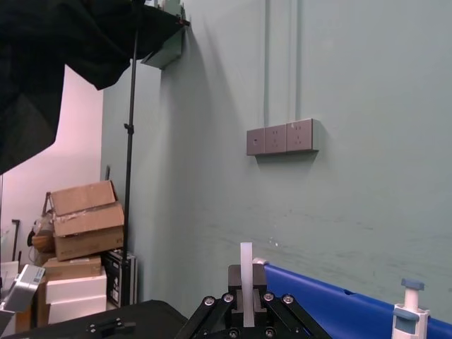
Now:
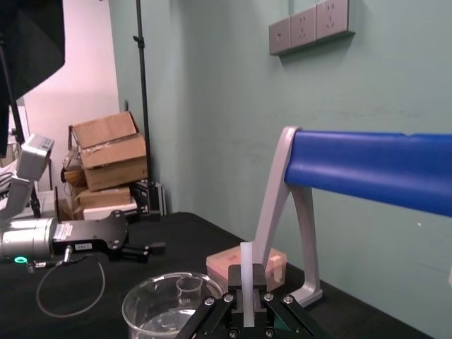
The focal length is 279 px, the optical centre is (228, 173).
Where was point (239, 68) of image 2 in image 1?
[219, 159]
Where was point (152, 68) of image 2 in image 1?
[137, 143]
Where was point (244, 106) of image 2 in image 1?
[222, 194]
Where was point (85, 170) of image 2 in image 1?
[56, 238]
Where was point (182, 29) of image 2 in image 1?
[169, 115]
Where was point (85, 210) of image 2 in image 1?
[49, 282]
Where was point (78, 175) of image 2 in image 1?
[47, 240]
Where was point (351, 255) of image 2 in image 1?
out of view
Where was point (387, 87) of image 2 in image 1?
[345, 200]
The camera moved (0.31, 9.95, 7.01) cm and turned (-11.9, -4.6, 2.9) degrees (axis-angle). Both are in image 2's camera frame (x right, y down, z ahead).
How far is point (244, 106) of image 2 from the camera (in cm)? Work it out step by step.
In image 1: (222, 194)
Lens distortion: small
With the camera's turn undone = (222, 194) rotated by (11.9, 4.6, -2.9) degrees = (244, 135)
Parallax in y = 135 - 106 = 29 px
Pixels from centre = 135 - 173 = -38 px
Depth = (focal length * move down - pixels from centre * move ahead) / parallax = (279 * 9.95 - (-38) * 7.01) / 29 = (2776.05 - (-266.38)) / 29 = 3042.43 / 29 = 104.9 cm
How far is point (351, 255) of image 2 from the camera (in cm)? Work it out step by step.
In image 1: out of view, so can't triangulate
Estimated depth ≈ 75.0 cm
